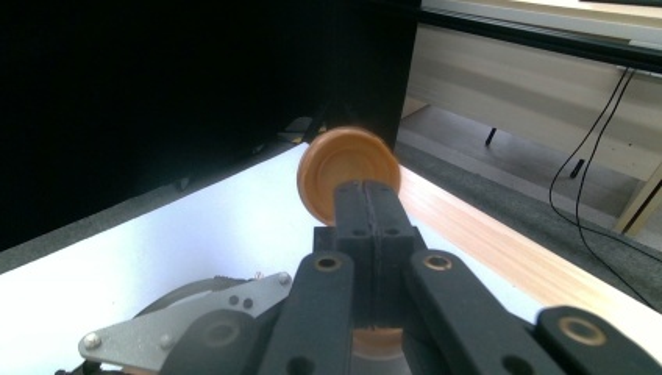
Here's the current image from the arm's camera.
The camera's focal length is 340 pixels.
In three-dimensional space, how far apart are the spot at <555, 24> and the spot at <523, 214>? Roughly is fine. Answer: ~0.7 m
Tell me how far it is between the spot at <509, 288> and the spot at <511, 52>. Roughly is fine. Answer: ~1.2 m
Which has the larger distance to the camera, the spot at <523, 214> or the spot at <348, 263>? Answer: the spot at <523, 214>
I'd like to know which is nearer the camera: the spot at <555, 24> or the spot at <511, 52>. Answer: the spot at <555, 24>
Could you estimate how far the spot at <288, 105> is from the camera? Roughly is fine. Answer: ~1.3 m
How far does the spot at <334, 110> lie from the point of view of this shot? Roughly is fine. Answer: ~1.3 m
Please report the distance between the lens and the spot at <509, 288>. Roughly is fine. Answer: ~0.4 m
